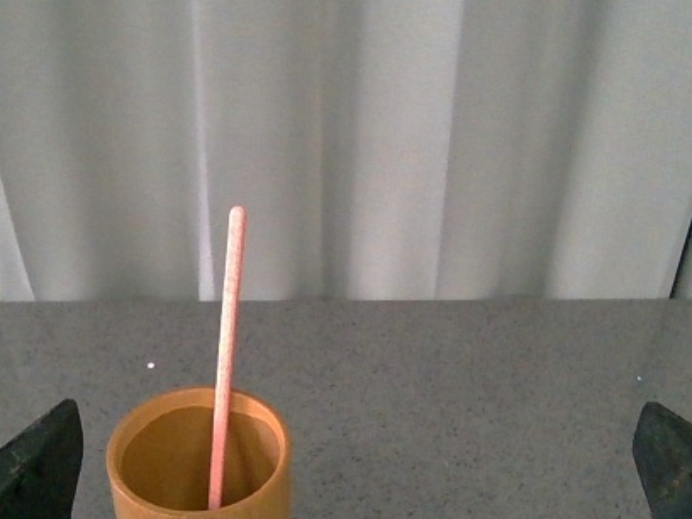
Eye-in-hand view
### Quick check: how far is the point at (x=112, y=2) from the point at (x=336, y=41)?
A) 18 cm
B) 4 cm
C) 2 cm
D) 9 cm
A

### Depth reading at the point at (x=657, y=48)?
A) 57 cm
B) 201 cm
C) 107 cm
A

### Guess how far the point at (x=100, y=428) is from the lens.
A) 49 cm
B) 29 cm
A

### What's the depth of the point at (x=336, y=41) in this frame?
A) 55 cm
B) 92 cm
A

